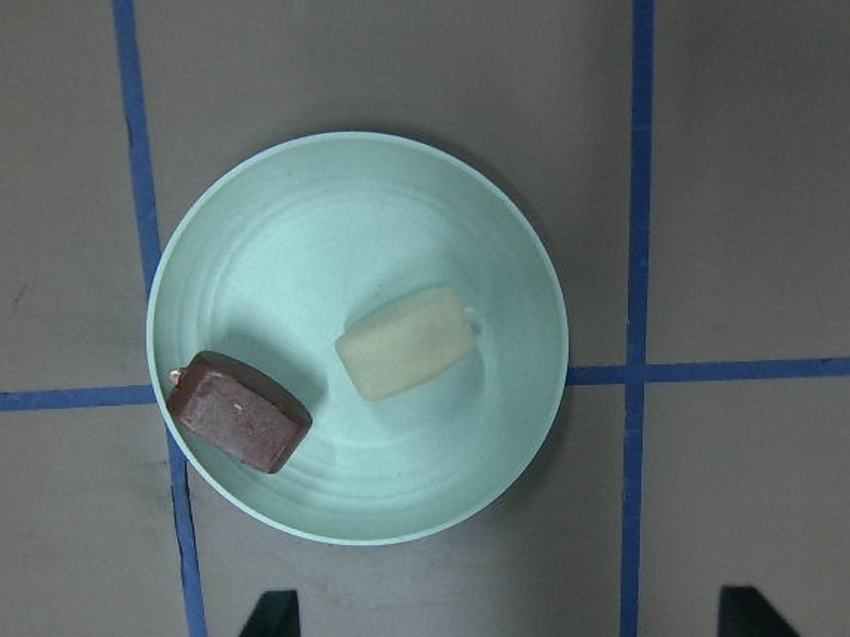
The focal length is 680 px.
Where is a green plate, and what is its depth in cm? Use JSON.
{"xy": [330, 225], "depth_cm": 33.6}
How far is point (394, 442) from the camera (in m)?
0.359
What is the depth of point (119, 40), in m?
0.320
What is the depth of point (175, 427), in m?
0.330
